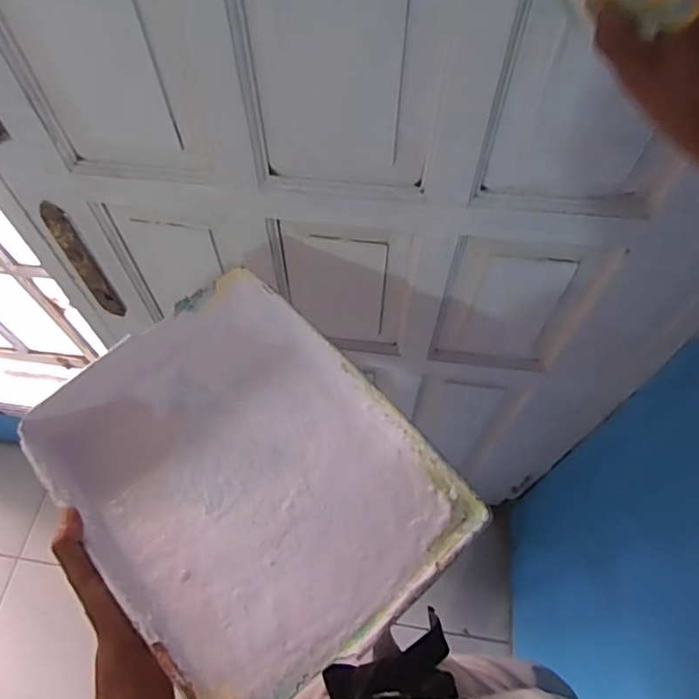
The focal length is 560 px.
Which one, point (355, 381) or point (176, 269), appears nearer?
point (355, 381)

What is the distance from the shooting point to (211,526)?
50.6cm

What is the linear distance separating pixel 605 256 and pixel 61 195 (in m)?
0.63

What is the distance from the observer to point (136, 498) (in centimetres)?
52.9

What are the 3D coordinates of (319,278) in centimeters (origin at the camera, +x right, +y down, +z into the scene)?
(-4.6, -10.6, 82.1)

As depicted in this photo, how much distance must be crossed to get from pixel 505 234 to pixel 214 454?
0.39 metres

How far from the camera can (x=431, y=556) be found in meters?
0.48

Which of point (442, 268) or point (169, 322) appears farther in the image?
point (442, 268)

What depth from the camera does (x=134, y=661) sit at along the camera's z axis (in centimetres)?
43.6

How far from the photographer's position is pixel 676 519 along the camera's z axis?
2.379 ft

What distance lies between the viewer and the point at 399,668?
47.2cm

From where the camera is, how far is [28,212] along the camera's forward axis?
0.67 meters

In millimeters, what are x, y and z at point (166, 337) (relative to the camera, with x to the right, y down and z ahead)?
(-195, -13, 581)

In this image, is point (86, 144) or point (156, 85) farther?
point (86, 144)

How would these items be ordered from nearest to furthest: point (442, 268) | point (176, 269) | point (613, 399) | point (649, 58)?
1. point (649, 58)
2. point (442, 268)
3. point (176, 269)
4. point (613, 399)

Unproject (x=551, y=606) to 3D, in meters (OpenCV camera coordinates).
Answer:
(0.399, 0.509, 1.149)

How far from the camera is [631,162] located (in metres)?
0.52

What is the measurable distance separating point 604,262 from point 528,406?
0.41 m

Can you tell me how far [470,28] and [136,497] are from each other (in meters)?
0.50

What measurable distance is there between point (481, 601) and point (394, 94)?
51.23 inches

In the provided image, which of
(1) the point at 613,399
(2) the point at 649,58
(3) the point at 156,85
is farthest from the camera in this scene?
(1) the point at 613,399

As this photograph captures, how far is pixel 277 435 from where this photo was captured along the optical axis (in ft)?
1.81

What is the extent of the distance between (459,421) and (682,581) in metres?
0.45
